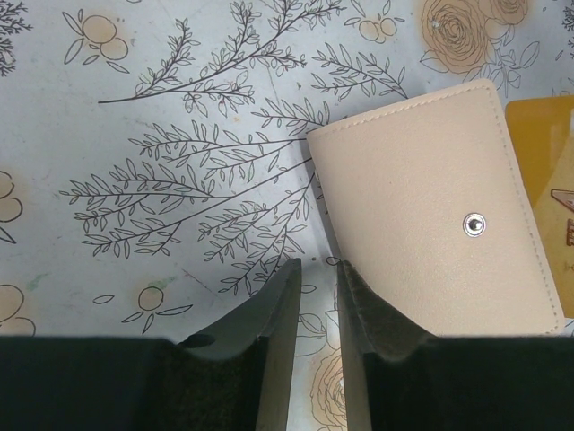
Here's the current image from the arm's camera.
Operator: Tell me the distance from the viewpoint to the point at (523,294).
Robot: About 13.7 cm
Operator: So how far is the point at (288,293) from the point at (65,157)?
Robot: About 8.7 cm
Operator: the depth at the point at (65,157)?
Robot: About 13.4 cm
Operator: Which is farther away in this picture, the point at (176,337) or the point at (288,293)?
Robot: The point at (176,337)
